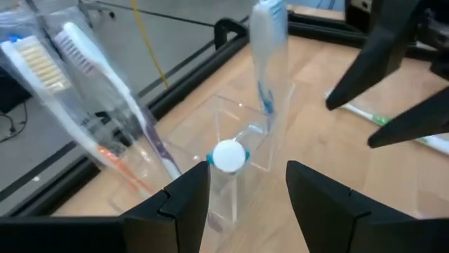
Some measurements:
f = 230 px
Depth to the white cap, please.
0.156 metres, roughly.
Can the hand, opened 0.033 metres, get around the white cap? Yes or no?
yes
